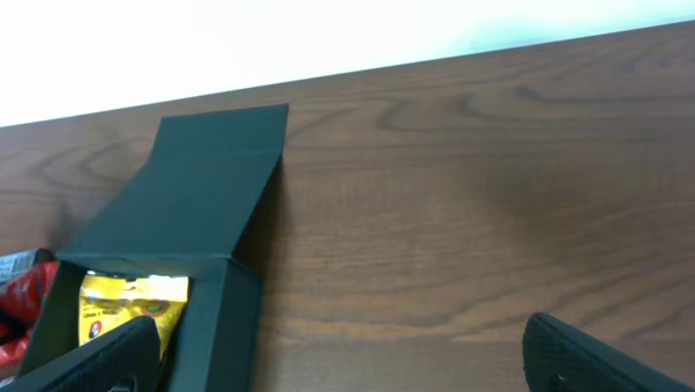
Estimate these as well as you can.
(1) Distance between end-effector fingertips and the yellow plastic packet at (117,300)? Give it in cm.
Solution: 39.2 cm
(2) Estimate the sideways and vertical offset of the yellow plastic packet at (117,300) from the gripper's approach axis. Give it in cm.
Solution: left: 23.8 cm, then down: 18.7 cm
